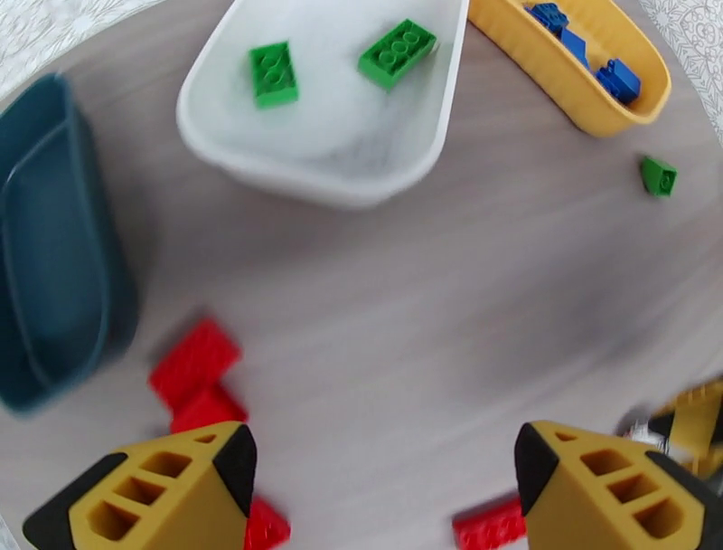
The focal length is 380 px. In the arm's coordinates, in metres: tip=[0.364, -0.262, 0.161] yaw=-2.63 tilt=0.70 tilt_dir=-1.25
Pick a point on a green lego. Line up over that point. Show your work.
Green lego: at (402, 48)
Spot straight below the gripper: (338, 389)
Offset right in the image ≈ 0.039 m
Offset up in the image ≈ 0.244 m
Image right, in the arm's axes = (cos(yaw), sin(yaw)) = (cos(-2.63), sin(-2.63)) = (-0.872, -0.490)
Image up, in the arm's axes = (-sin(yaw), cos(yaw)) = (0.490, -0.872)
Move = offset right * image right + offset up * image up = 0.039 * (-0.872, -0.490) + 0.244 * (0.490, -0.872) = (0.086, -0.232) m
Goal = tip + move = (0.364, -0.262) + (0.086, -0.232) = (0.450, -0.494) m
Length of the move = sqrt(0.086^2 + (-0.232)^2) = 0.247 m
Already lined up (within 0.02 m)? 0.247 >= 0.02, so no
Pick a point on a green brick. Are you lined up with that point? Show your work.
Green brick: at (659, 175)
Spot straight below the gripper: (338, 389)
Offset right in the image ≈ 0.301 m
Offset up in the image ≈ 0.175 m
Image right, in the arm's axes = (cos(yaw), sin(yaw)) = (cos(-2.63), sin(-2.63)) = (-0.872, -0.490)
Image up, in the arm's axes = (-sin(yaw), cos(yaw)) = (0.490, -0.872)
Move = offset right * image right + offset up * image up = 0.301 * (-0.872, -0.490) + 0.175 * (0.490, -0.872) = (-0.177, -0.300) m
Goal = tip + move = (0.364, -0.262) + (-0.177, -0.300) = (0.187, -0.562) m
Length of the move = sqrt((-0.177)^2 + (-0.300)^2) = 0.348 m
Lined up (within 0.02 m)? 0.348 >= 0.02, so no
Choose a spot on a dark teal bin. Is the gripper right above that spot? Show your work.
Dark teal bin: at (69, 300)
Spot straight below the gripper: (338, 389)
Offset right in the image ≈ -0.208 m
Offset up in the image ≈ 0.047 m
Image right, in the arm's axes = (cos(yaw), sin(yaw)) = (cos(-2.63), sin(-2.63)) = (-0.872, -0.490)
Image up, in the arm's axes = (-sin(yaw), cos(yaw)) = (0.490, -0.872)
Move = offset right * image right + offset up * image up = -0.208 * (-0.872, -0.490) + 0.047 * (0.490, -0.872) = (0.204, 0.061) m
Goal = tip + move = (0.364, -0.262) + (0.204, 0.061) = (0.568, -0.201) m
Length of the move = sqrt(0.204^2 + 0.061^2) = 0.213 m
Lined up (within 0.02 m)? 0.213 >= 0.02, so no
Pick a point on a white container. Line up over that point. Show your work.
White container: at (352, 144)
Spot straight below the gripper: (338, 389)
Offset right in the image ≈ 0.007 m
Offset up in the image ≈ 0.167 m
Image right, in the arm's axes = (cos(yaw), sin(yaw)) = (cos(-2.63), sin(-2.63)) = (-0.872, -0.490)
Image up, in the arm's axes = (-sin(yaw), cos(yaw)) = (0.490, -0.872)
Move = offset right * image right + offset up * image up = 0.007 * (-0.872, -0.490) + 0.167 * (0.490, -0.872) = (0.076, -0.149) m
Goal = tip + move = (0.364, -0.262) + (0.076, -0.149) = (0.440, -0.411) m
Length of the move = sqrt(0.076^2 + (-0.149)^2) = 0.167 m
Already lined up (within 0.02 m)? 0.167 >= 0.02, so no
